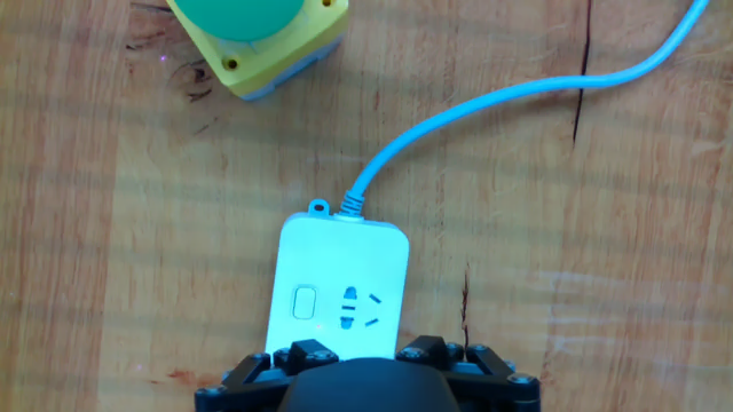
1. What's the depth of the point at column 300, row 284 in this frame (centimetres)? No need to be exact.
I'd say 29 centimetres.
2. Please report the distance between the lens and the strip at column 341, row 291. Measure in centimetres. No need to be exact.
That's 29 centimetres.
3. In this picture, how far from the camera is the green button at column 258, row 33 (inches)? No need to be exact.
About 8 inches from the camera.
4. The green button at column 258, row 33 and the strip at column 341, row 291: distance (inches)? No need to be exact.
approx 6 inches
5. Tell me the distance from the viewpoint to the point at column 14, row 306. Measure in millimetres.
298 millimetres or so.
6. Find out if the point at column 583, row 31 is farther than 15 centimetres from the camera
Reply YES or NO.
YES
